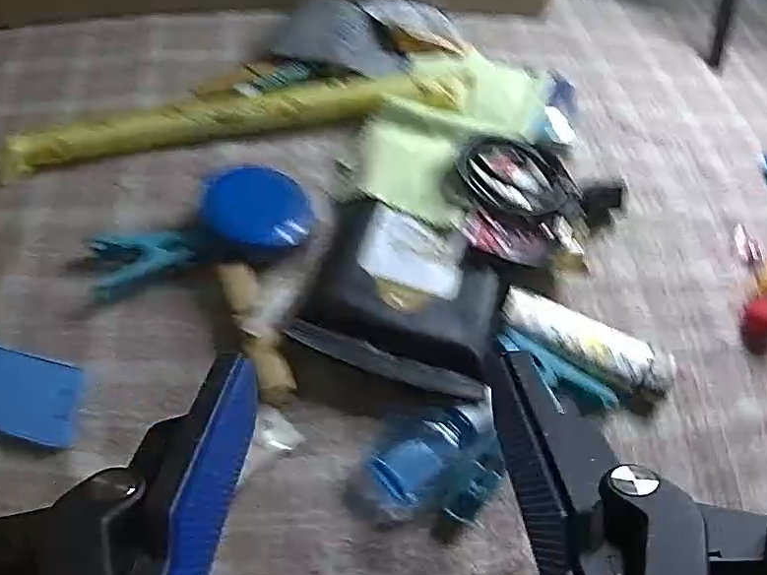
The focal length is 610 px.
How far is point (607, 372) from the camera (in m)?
0.229
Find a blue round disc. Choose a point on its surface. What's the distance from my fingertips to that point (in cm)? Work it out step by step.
Where the fingertips would meet: pixel (375, 364), depth ≈ 13.1 cm
Blue round disc: pixel (258, 212), depth ≈ 25.2 cm
Ahead = object depth - fingertip depth = 25.2 - 13.1 = 12.1 cm
Right of the fingertips ≈ -4.9 cm
Down from the fingertips ≈ -3.2 cm
Total distance = √(ahead² + right² + down²) = √(12.1² + (-4.9)² + (-3.2)²) = 13.4 cm
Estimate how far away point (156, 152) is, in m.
0.290
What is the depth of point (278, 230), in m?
0.248
